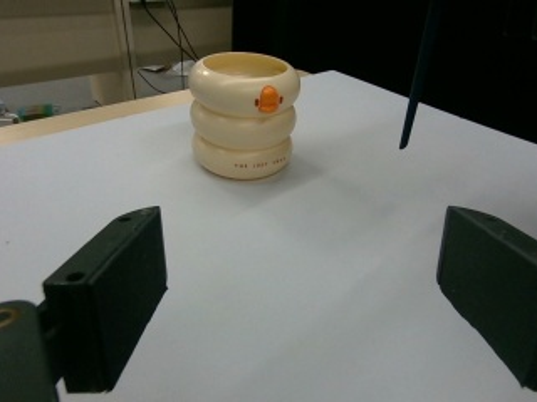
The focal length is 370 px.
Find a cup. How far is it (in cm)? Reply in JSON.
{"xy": [244, 116], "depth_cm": 31.6}
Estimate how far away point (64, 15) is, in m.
1.426
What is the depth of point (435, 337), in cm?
23.3
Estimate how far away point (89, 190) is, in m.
0.329
